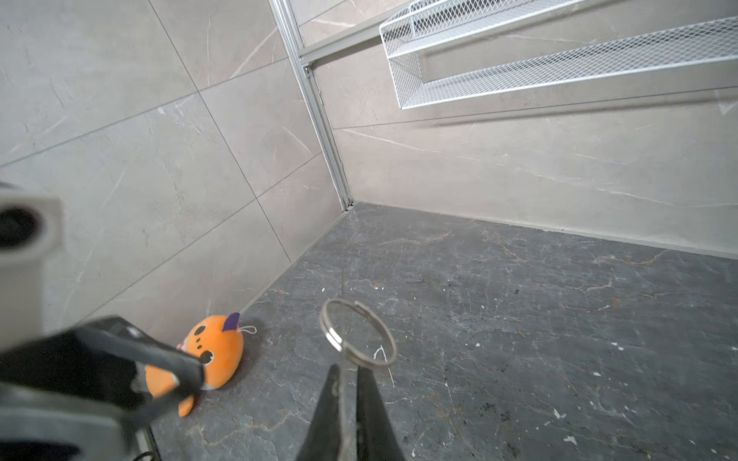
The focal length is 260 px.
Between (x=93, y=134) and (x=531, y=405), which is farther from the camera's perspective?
(x=93, y=134)

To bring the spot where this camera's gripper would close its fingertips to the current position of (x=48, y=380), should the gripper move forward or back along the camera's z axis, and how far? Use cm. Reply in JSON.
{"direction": "forward", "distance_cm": 3.5}

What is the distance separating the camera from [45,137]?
1.389ft

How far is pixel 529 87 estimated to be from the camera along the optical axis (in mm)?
353

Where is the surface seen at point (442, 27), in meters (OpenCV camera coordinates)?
(0.157, -0.331, 0.449)

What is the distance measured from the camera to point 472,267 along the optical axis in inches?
20.41

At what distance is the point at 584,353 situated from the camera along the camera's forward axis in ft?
1.158

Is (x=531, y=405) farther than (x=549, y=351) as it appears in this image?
No

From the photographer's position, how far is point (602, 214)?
48.4 centimetres

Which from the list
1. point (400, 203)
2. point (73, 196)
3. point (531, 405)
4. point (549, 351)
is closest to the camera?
point (531, 405)

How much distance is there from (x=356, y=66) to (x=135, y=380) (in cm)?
68.8

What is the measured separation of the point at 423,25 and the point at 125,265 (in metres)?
0.721

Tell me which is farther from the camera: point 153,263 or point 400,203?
point 400,203

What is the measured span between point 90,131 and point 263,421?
558 millimetres

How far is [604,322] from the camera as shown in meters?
0.375

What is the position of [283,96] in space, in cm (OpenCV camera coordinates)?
(-19.2, -34.8, 71.7)

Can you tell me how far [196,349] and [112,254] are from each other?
0.834ft

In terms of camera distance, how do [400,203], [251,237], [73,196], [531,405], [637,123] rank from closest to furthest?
[531,405] → [637,123] → [73,196] → [251,237] → [400,203]

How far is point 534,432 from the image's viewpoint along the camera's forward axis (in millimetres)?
309

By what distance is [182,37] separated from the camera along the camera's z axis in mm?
534

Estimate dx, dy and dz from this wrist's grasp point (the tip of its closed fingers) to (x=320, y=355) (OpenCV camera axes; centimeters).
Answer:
(-5.8, 16.5, 38.1)

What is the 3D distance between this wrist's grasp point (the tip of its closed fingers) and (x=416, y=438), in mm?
330

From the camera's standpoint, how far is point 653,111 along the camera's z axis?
379mm

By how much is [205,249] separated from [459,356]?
0.588m

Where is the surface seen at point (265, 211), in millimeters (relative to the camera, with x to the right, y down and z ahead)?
(-246, -49, 728)

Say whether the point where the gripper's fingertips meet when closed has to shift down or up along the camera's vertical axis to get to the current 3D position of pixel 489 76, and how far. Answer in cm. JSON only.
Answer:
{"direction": "up", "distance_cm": 28.8}

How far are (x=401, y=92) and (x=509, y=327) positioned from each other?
42.9 centimetres
